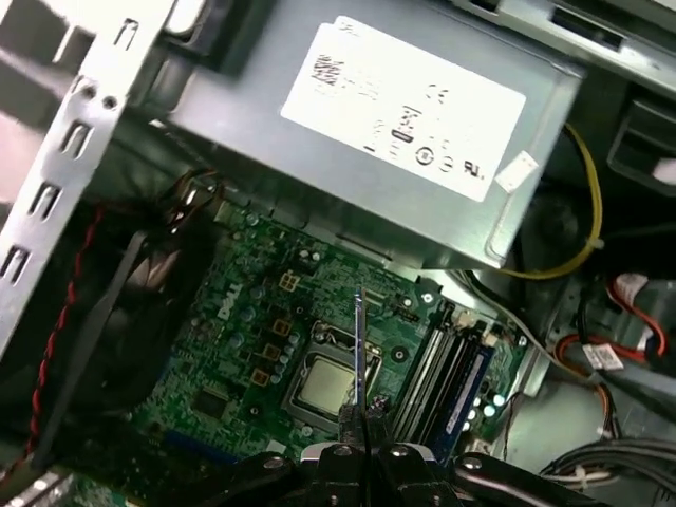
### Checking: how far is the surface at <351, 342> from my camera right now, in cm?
28.4

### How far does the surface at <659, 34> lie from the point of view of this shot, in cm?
14.2

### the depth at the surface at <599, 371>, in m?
0.227

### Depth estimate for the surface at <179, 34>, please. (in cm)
13.7

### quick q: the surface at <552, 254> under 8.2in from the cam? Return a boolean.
False

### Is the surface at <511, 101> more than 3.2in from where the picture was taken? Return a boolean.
True

